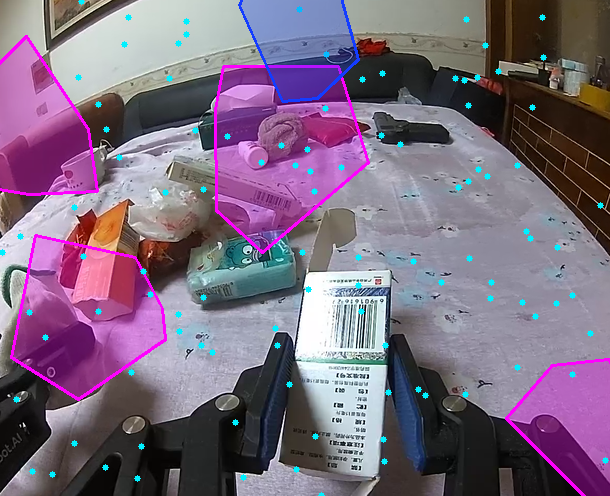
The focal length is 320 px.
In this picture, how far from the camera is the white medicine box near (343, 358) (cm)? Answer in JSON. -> {"estimate_cm": 10.3}
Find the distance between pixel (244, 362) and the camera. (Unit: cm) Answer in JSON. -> {"estimate_cm": 17.5}
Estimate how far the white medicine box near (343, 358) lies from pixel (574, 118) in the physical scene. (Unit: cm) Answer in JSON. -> {"estimate_cm": 90.5}
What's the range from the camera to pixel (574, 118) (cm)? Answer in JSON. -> {"estimate_cm": 55.7}
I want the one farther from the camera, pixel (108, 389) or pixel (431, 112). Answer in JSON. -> {"estimate": "pixel (431, 112)"}
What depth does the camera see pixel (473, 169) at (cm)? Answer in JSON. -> {"estimate_cm": 35.8}
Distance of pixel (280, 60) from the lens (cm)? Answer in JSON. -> {"estimate_cm": 156.9}
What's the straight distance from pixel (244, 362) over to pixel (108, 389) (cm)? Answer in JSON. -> {"estimate_cm": 9.6}
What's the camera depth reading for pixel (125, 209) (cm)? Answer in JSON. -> {"estimate_cm": 25.0}
